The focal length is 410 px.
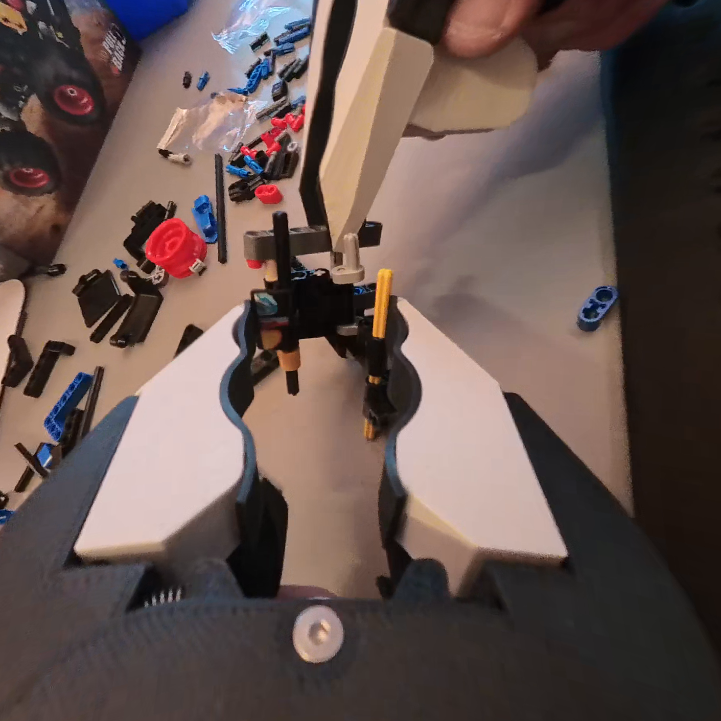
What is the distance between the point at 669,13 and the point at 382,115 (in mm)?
143

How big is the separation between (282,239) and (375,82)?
1.93 inches

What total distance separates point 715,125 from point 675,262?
0.05m

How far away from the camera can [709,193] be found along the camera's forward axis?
13.9cm

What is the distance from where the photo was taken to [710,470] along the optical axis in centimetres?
11.7

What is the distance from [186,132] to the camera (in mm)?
301

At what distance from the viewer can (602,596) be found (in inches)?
2.41

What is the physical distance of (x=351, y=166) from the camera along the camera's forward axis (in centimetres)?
12.2

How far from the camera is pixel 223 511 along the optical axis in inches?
2.64

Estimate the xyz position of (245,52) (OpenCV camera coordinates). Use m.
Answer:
(-0.094, -0.248, 0.313)

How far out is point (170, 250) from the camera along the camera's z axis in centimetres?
24.0

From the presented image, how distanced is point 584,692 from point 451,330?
136 millimetres

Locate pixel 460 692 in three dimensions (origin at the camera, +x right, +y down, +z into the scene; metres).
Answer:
(0.010, 0.036, 0.047)

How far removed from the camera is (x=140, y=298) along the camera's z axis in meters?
0.25

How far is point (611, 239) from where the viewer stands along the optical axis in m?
0.17

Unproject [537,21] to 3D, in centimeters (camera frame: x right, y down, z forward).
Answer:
(5.1, -10.1, 12.4)
